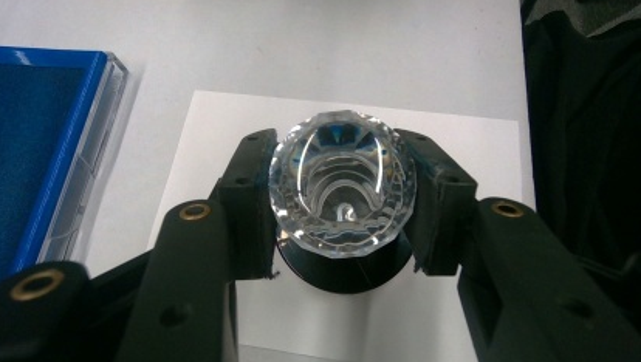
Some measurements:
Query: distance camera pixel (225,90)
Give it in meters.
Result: 0.157 m
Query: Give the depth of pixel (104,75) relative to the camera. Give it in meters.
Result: 0.148 m
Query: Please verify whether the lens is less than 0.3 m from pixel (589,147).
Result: Yes
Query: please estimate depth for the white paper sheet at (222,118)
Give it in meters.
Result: 0.152 m
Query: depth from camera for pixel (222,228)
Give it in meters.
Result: 0.072 m
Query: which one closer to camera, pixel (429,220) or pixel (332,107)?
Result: Pixel (429,220)
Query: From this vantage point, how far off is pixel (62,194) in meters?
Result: 0.131 m
